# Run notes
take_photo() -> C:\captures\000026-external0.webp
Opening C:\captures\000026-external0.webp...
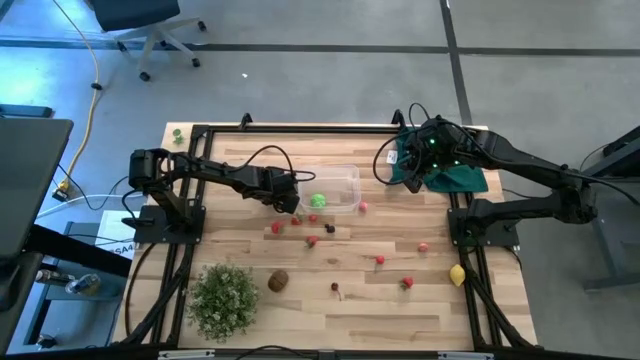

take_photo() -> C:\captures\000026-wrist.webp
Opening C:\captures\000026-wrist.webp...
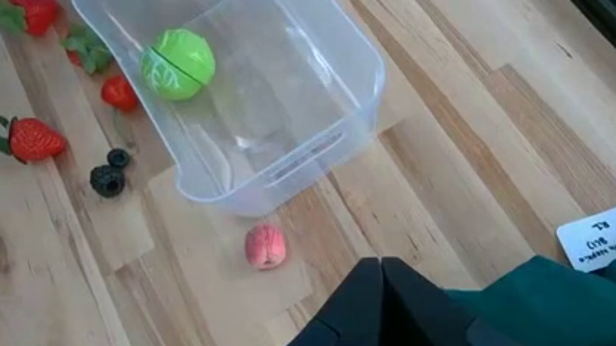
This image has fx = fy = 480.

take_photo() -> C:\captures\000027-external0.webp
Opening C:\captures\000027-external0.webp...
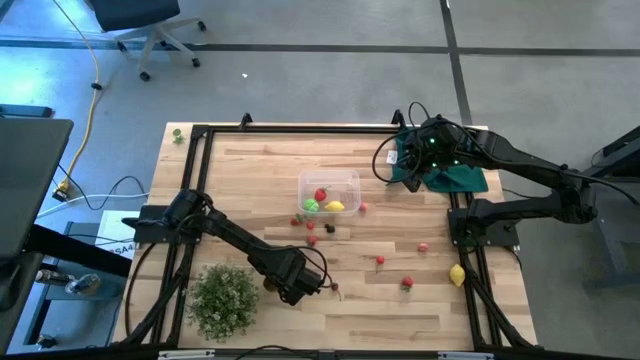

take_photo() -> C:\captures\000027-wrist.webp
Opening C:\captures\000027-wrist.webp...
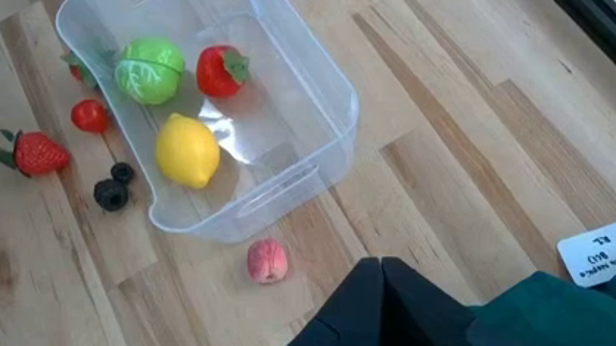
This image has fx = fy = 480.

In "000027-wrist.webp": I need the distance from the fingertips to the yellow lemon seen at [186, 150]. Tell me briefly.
26.2 cm in a straight line.
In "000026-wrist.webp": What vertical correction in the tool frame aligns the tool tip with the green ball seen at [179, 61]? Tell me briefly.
Should be 2.5 cm up.
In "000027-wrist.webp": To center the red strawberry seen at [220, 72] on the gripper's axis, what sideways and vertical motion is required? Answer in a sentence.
Move 10.0 cm left and 1.5 cm up.
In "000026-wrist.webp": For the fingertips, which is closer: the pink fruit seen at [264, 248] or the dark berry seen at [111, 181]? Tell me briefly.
closer: the pink fruit
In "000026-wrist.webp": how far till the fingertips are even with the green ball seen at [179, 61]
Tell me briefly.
Approx. 27.3 cm.
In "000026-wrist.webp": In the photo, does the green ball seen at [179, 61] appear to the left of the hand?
Yes.
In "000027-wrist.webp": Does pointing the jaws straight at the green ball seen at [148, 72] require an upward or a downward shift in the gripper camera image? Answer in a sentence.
Move the hand up.
